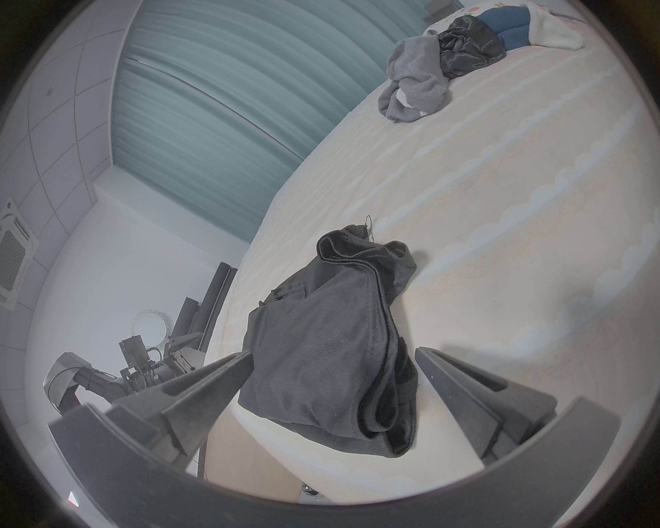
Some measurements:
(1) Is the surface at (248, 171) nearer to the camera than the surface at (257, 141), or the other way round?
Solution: the surface at (257, 141)
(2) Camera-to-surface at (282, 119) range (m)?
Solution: 1.186 m
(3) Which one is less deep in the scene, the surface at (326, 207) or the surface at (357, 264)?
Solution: the surface at (357, 264)
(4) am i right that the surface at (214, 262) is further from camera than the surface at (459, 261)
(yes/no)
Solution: yes
